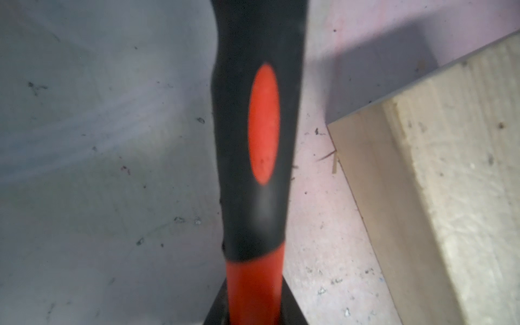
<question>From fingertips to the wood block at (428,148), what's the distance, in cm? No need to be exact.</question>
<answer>About 9 centimeters</answer>
